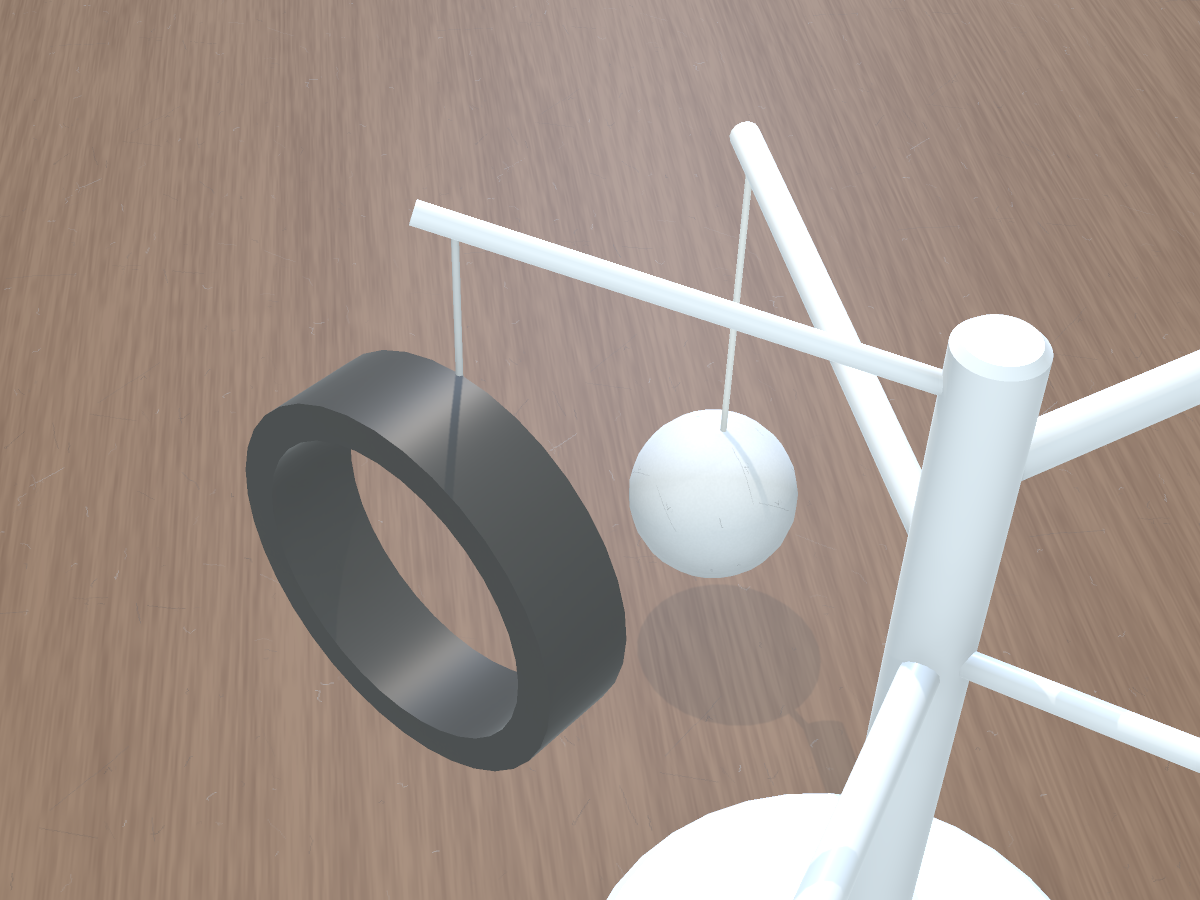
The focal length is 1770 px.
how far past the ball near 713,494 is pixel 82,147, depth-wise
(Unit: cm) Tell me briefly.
28.7 cm.
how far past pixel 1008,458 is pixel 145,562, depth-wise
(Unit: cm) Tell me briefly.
30.2 cm.
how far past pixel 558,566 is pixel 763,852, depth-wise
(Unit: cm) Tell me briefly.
19.8 cm.
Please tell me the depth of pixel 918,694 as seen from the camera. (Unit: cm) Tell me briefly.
Somewhere near 38.8 cm.
